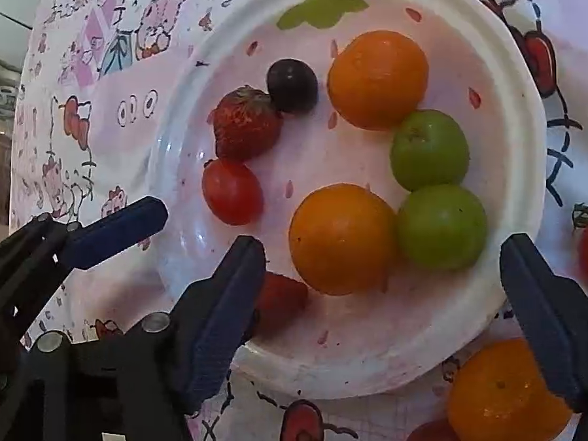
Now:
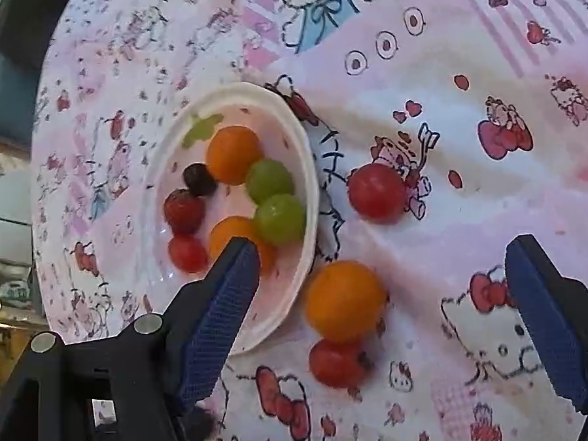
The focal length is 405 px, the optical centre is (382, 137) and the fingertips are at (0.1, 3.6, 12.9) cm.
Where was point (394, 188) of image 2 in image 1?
out of view
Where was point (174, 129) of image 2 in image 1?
out of view
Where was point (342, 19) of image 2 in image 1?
out of view
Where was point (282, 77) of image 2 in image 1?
out of view
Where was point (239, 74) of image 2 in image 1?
out of view
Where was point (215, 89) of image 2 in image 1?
out of view
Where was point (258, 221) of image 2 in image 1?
[403, 220]
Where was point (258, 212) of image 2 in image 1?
[409, 206]
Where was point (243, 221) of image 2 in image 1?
[374, 205]
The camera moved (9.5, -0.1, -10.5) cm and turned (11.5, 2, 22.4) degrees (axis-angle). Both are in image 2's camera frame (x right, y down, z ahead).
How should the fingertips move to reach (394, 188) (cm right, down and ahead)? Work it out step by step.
Same point in image 1: out of view, so can't triangulate
Estimated depth: about 20.6 cm
Right of the camera = (x - centre x) * depth / focal length = (394 - 382) * 20.6 / 405 = 0.6 cm
Down from the camera = (y - centre y) * depth / focal length = (188 - 137) * 20.6 / 405 = 2.6 cm
From the fingertips = (right, down, depth) - fingertips = (0.6, 2.6, 20.6) - (0.1, 3.6, 12.9) = (0.5, -1.0, 7.7) cm
Is that point where the fingertips would close? no
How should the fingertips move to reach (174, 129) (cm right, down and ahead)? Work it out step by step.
Same point in image 1: out of view, so can't triangulate
Estimated depth: about 31.2 cm
Right of the camera: about -17.6 cm
Down from the camera: about -0.7 cm
From the fingertips = (right, down, depth) - fingertips = (-17.6, -0.7, 31.2) - (0.1, 3.6, 12.9) = (-17.7, -4.3, 18.3) cm
Is that point where the fingertips would close? no
